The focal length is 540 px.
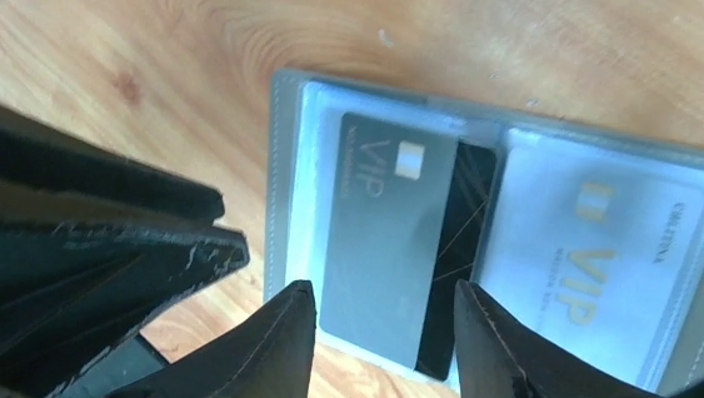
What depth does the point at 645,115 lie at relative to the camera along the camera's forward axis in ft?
0.481

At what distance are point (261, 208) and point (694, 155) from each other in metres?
0.154

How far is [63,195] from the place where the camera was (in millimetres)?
129

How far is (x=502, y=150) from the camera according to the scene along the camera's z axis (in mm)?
160

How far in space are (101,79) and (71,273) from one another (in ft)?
0.463

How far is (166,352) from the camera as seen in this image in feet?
0.908

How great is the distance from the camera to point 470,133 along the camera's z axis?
0.164m

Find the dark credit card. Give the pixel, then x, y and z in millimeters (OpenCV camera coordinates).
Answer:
(390, 234), at (14, 12, 183)

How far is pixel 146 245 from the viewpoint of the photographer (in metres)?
0.144

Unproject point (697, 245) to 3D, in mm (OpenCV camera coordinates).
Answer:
(95, 13, 140)

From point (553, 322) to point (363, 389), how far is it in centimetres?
9.1

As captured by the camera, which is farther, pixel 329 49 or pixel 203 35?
pixel 203 35

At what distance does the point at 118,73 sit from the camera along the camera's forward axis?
244 millimetres

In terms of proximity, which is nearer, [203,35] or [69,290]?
[69,290]

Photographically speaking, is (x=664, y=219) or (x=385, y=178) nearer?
(x=664, y=219)

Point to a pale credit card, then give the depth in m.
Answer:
(597, 260), 0.154 m

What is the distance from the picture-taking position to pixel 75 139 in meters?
0.152

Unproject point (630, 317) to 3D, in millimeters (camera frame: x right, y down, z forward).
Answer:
(83, 35, 152)

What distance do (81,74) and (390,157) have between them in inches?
6.43
